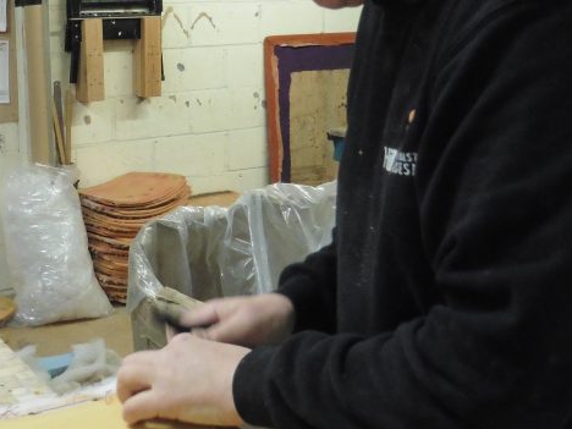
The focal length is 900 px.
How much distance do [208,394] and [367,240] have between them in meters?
0.22

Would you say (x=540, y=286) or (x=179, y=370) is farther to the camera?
(x=179, y=370)

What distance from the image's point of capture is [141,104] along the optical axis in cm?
421

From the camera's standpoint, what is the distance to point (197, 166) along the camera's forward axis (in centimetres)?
443

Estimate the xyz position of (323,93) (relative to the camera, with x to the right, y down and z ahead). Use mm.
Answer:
(191, -633, 4689)

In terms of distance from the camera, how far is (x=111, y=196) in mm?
3939

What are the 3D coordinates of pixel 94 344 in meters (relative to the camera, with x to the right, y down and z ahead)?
(-0.64, 0.43, 2.96)

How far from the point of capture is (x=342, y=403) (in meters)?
0.75

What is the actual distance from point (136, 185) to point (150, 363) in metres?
3.24

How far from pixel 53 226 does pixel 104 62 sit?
2.64 feet

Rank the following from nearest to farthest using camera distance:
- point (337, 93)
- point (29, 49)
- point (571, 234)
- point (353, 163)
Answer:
point (571, 234) < point (353, 163) < point (29, 49) < point (337, 93)

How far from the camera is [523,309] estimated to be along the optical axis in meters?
0.66

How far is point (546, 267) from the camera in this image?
2.14 feet

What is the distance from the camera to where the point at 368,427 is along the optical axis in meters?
0.74

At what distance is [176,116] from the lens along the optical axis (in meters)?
4.31

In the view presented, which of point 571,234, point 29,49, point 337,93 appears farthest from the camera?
point 337,93

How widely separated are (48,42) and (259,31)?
1.10 metres

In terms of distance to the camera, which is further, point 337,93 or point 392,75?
point 337,93

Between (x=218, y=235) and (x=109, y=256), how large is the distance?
3.48ft

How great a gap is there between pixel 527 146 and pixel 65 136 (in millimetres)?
3547

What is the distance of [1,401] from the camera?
1029 millimetres

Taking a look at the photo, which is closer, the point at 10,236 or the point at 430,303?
the point at 430,303

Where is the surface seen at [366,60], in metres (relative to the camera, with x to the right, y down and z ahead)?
(0.08, -0.16, 0.94)
